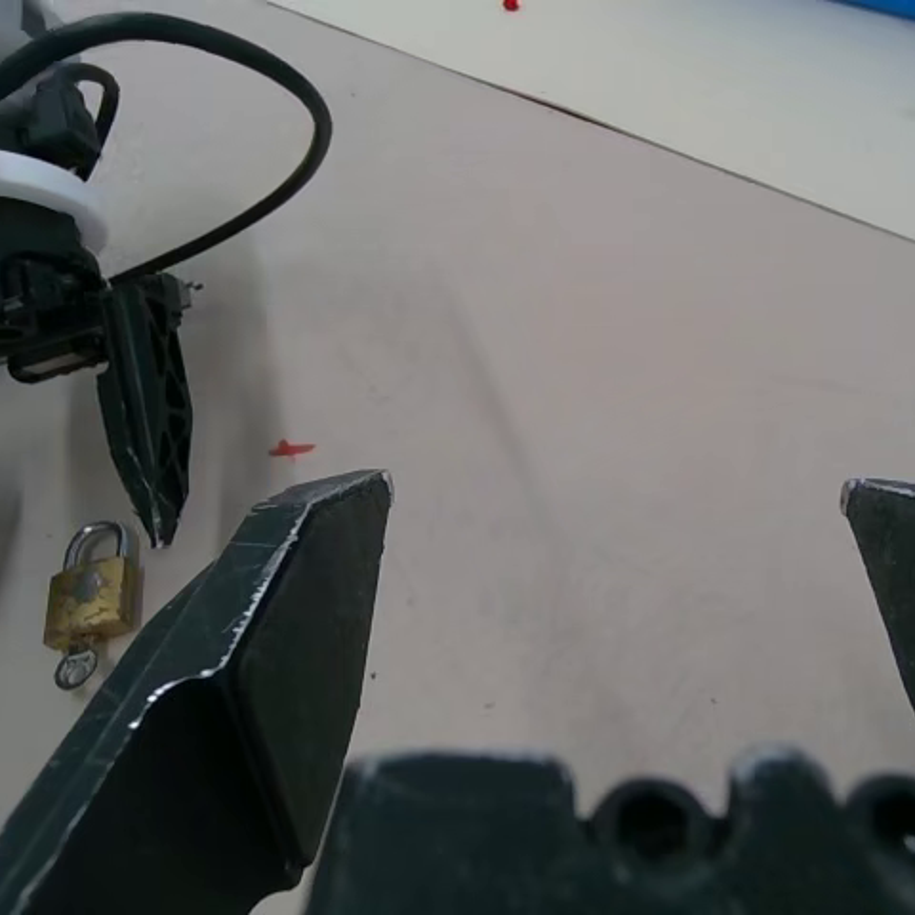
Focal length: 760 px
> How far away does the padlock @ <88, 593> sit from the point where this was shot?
21.7 centimetres
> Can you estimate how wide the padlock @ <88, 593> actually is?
2.6 centimetres
